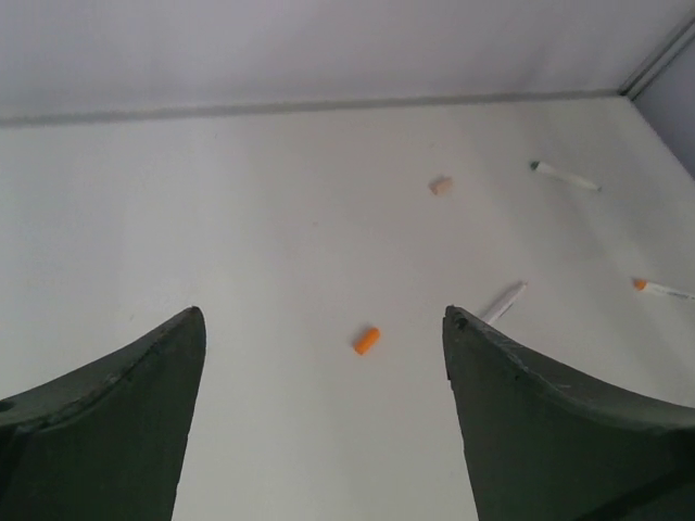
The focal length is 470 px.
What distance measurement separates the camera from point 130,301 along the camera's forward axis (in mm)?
438

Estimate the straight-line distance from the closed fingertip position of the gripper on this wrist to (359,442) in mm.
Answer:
317

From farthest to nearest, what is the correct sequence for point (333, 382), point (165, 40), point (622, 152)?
point (622, 152)
point (165, 40)
point (333, 382)

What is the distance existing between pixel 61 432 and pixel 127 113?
571 mm

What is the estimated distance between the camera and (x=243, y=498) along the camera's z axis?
14.98 inches

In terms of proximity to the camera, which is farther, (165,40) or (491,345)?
(165,40)

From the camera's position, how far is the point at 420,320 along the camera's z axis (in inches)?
20.06

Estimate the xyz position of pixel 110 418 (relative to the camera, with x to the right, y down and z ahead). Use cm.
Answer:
(-4.3, 2.9, 8.2)

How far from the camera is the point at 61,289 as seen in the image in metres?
0.426

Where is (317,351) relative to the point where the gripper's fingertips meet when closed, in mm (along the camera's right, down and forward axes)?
(-23, 72, 313)

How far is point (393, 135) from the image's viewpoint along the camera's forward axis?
25.46 inches

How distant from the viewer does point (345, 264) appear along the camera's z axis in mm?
521

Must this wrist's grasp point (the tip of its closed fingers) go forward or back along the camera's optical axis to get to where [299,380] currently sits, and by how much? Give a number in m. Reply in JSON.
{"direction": "forward", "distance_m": 0.293}

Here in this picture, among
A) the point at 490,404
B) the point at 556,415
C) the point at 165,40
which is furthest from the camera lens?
the point at 165,40

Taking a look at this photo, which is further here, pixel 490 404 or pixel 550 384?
pixel 490 404

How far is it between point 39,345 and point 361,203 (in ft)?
1.200

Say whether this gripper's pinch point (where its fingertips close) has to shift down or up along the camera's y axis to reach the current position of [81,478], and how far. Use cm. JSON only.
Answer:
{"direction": "down", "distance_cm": 1.7}

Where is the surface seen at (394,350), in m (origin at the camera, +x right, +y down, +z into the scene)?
(0.048, 0.093, 0.485)

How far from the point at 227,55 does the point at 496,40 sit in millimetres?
381

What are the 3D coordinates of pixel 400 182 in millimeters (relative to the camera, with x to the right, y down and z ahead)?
(67, -100, 604)

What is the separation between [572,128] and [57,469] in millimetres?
842

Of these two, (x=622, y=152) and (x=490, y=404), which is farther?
(x=622, y=152)

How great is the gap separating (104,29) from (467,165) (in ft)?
1.536

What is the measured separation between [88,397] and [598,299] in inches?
24.70

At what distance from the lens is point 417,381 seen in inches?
18.66

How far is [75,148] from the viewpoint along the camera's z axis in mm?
509

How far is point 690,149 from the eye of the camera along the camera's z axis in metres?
0.824
